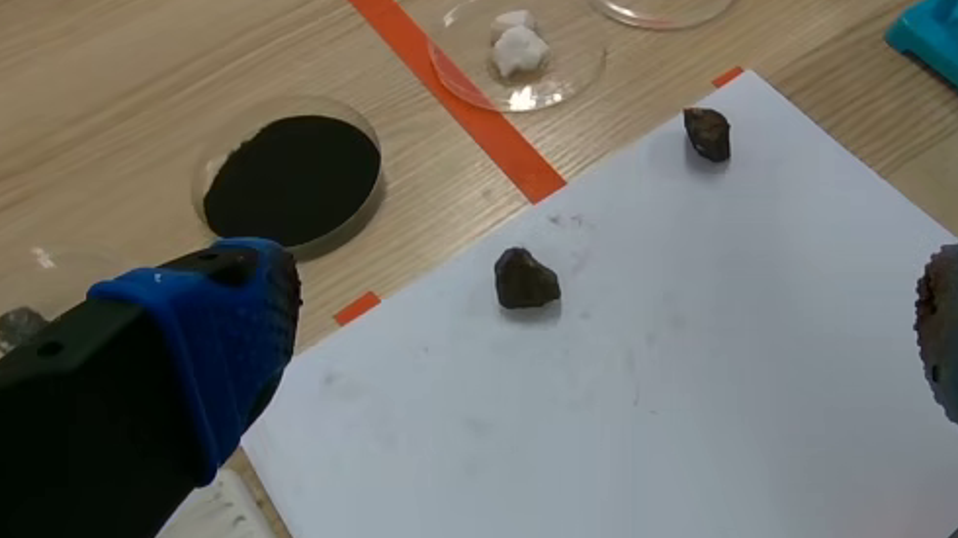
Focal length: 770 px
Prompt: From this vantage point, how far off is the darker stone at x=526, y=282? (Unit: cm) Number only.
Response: 31.5

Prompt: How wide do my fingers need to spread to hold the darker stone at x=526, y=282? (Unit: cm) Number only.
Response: 2.5

